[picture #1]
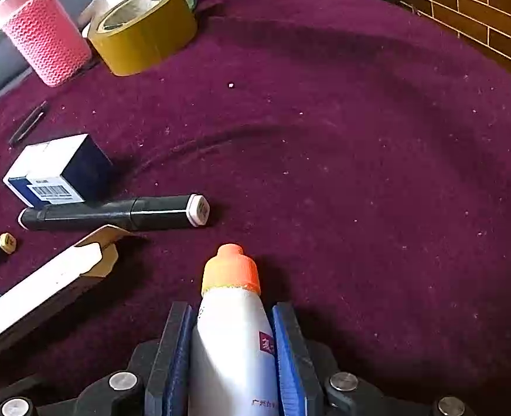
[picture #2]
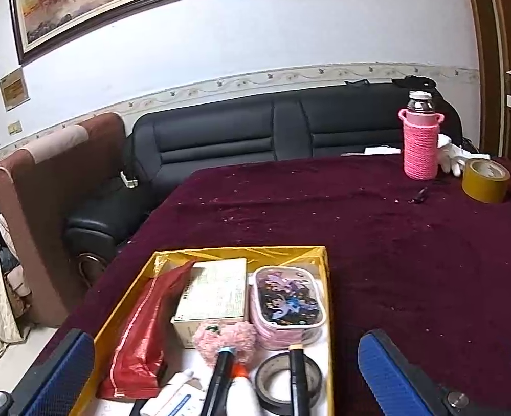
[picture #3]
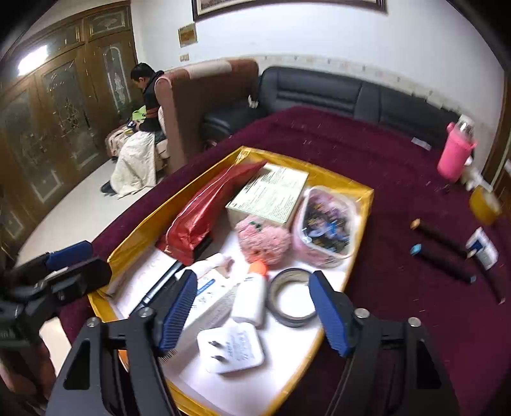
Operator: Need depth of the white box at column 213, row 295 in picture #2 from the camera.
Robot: Approximately 31.0 cm
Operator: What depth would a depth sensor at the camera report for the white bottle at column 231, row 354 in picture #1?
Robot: Approximately 9.9 cm
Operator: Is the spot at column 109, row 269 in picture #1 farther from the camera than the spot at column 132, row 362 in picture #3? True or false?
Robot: True
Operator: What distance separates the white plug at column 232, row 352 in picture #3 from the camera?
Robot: Approximately 13.2 cm
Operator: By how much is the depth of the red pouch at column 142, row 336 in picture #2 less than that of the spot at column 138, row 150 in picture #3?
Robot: 109.3 cm
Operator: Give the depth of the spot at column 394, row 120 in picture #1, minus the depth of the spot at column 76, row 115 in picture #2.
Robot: -169.6 cm
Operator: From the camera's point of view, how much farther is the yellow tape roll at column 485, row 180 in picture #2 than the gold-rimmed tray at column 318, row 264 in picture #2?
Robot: Approximately 12.6 cm
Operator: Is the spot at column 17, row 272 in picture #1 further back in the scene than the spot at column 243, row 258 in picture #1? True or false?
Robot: True
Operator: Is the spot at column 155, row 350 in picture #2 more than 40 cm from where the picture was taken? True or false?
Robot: False
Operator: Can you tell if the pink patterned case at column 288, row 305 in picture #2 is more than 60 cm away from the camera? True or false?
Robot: False
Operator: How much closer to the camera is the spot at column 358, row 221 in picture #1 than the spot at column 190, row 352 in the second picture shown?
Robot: 15.1 cm
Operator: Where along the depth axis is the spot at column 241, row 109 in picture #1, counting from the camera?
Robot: Approximately 21.6 cm
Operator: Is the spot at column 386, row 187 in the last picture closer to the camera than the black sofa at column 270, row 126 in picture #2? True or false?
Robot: True
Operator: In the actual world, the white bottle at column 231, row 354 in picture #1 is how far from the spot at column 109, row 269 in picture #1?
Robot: Approximately 7.9 cm
